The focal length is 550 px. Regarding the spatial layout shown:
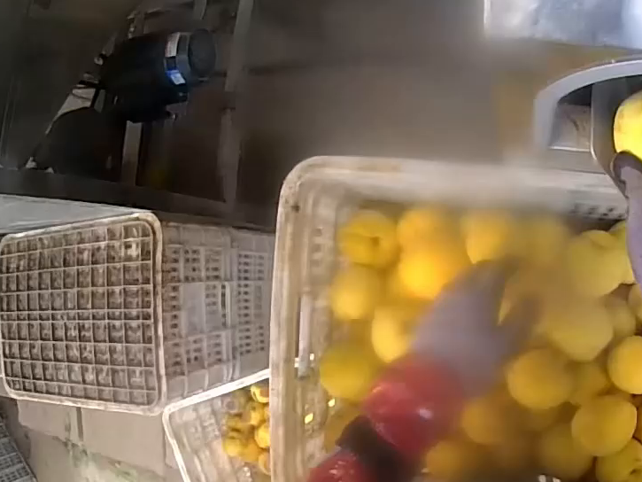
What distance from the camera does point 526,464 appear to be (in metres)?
0.550

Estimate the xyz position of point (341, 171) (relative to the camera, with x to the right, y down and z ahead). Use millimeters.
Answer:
(18, -66, 519)

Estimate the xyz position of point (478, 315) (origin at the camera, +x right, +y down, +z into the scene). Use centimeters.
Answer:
(12.2, 5.8, 40.7)

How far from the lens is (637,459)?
0.469 meters

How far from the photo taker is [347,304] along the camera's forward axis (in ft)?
2.005

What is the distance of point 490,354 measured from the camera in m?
0.394

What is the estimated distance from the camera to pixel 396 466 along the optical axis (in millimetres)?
367

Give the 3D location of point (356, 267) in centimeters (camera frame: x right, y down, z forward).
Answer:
(4.0, 3.0, 61.3)

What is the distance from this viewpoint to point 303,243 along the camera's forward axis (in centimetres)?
56.1

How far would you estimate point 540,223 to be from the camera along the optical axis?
516 millimetres

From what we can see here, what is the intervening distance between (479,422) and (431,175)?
10.56 inches

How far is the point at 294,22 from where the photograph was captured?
4.493 feet

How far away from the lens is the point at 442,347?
0.410 m
